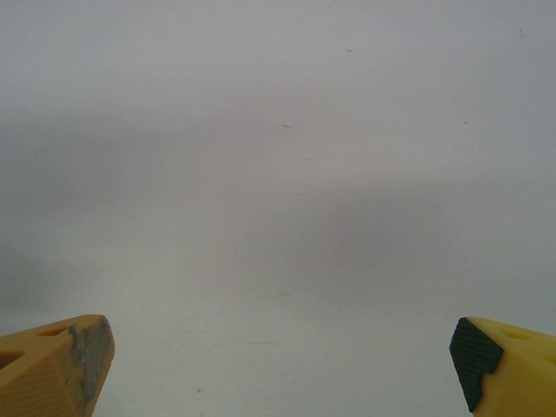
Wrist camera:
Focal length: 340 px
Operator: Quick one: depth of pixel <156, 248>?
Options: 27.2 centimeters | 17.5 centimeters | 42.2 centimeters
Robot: 27.2 centimeters
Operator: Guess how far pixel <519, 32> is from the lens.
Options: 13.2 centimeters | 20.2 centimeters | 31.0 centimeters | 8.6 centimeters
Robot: 31.0 centimeters
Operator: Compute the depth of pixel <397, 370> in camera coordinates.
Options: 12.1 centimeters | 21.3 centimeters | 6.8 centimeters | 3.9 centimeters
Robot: 21.3 centimeters
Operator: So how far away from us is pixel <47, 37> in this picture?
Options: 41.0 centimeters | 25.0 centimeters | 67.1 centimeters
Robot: 41.0 centimeters
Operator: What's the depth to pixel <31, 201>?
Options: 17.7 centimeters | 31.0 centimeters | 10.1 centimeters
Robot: 31.0 centimeters
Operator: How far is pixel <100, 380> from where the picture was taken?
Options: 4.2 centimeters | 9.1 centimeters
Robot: 9.1 centimeters
